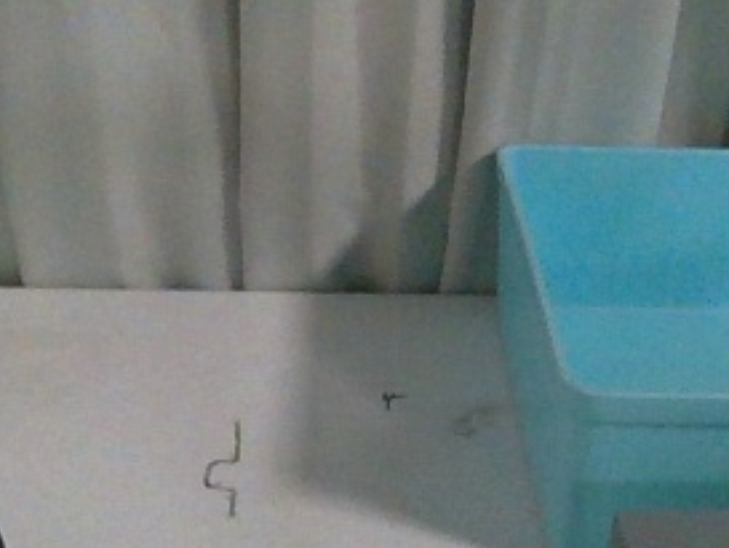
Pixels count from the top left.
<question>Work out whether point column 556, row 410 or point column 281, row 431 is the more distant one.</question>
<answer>point column 281, row 431</answer>
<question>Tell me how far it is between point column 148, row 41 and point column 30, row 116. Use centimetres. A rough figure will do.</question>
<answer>8 cm</answer>
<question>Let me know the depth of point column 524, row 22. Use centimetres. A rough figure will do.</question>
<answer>56 cm</answer>
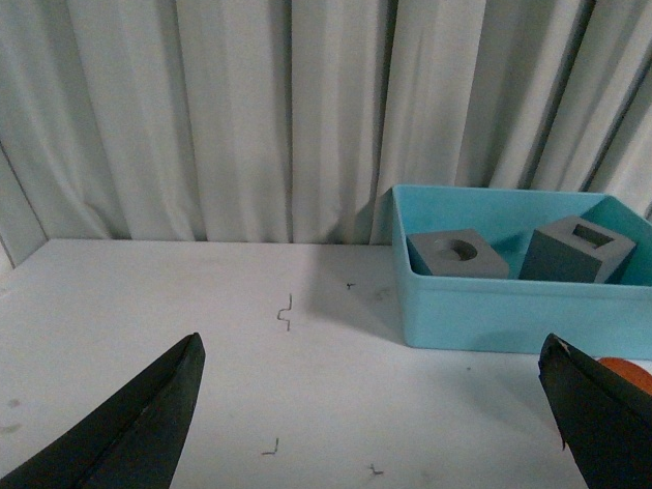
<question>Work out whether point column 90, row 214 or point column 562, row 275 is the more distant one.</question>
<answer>point column 90, row 214</answer>
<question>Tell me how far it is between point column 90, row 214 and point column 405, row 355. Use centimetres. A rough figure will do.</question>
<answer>51 cm</answer>
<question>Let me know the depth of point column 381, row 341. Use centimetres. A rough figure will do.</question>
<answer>48 cm</answer>
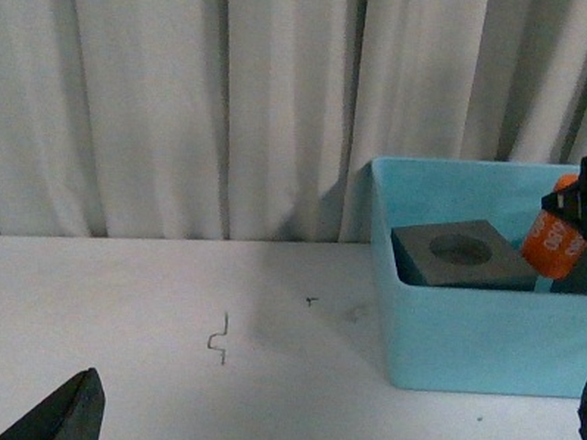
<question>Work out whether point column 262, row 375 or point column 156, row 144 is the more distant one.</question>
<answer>point column 156, row 144</answer>
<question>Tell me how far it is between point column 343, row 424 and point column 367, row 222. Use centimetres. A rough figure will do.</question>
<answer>26 cm</answer>
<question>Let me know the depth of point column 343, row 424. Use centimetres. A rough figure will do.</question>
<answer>43 cm</answer>
